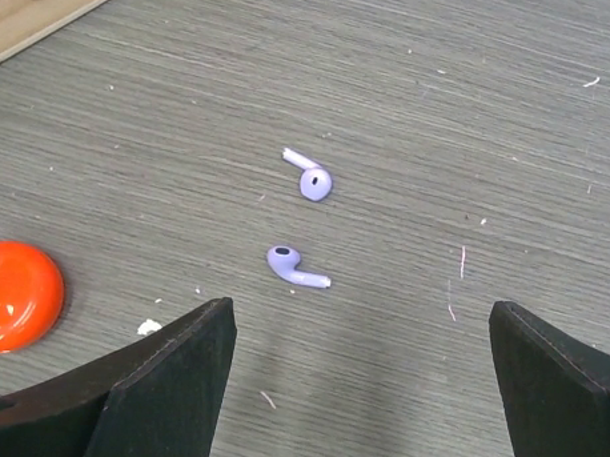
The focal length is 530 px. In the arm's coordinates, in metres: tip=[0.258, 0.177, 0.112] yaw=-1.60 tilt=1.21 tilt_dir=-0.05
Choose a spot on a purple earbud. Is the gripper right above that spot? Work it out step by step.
Purple earbud: pixel (283, 257)
Going straight down, the gripper lands at: (350, 359)
Error right in the image ≈ -0.031 m
Error up in the image ≈ 0.043 m
Image right, in the arm's axes = (cos(yaw), sin(yaw)) = (cos(-1.60), sin(-1.60)) = (-0.029, -1.000)
Image up, in the arm's axes = (-sin(yaw), cos(yaw)) = (1.000, -0.029)
Move = error right × image right + error up × image up = -0.031 × (-0.029, -1.000) + 0.043 × (1.000, -0.029) = (0.044, 0.030) m
New position = tip + move = (0.258, 0.177) + (0.044, 0.030) = (0.302, 0.207) m
Length of the move = √(0.044² + 0.030²) = 0.053 m
Lined up (within 0.02 m)? 0.053 ≥ 0.02, so no
